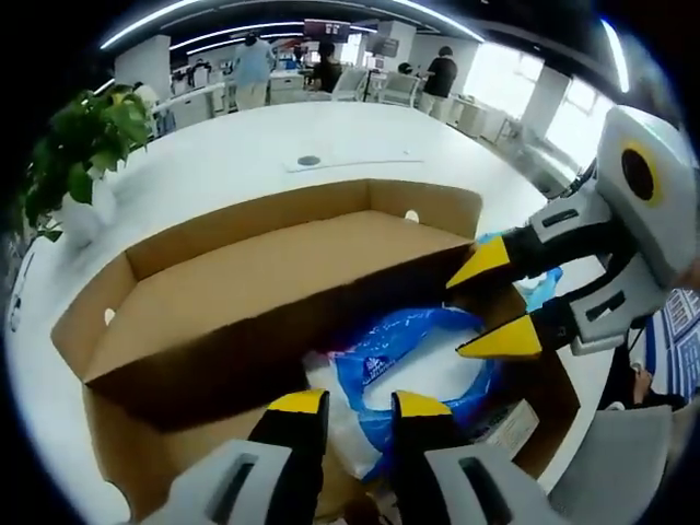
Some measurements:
<question>Say which is nearer to the lens: the surface at <340, 314> or the surface at <450, 142>.</question>
<answer>surface at <340, 314></answer>
<question>Find the distance between the surface at <202, 148> and the camera. In centimetres, please. No need to be exact. Leave out the unit.</question>
<answer>38</answer>
<question>How distant is the surface at <450, 142> from the surface at <202, 148>? In centimetres, please. No need to be exact. Leave out the unit.</question>
<answer>69</answer>
<question>I'm wondering how far the surface at <399, 369> is from the surface at <351, 159>. In centimetres, please. No need to be exact. Leave out the unit.</question>
<answer>38</answer>
<question>Tell me which of the surface at <351, 159> and the surface at <391, 269> is more distant from the lens.</question>
<answer>surface at <351, 159></answer>
<question>What's the 3D distance the surface at <340, 314> to the surface at <391, 269>? In centimetres, please. No need to be exact. Leave out the unit.</question>
<answer>4</answer>
<question>Guess how far the surface at <214, 347> is from the lens. In centimetres, please. No need to be exact. Leave out the unit.</question>
<answer>10</answer>
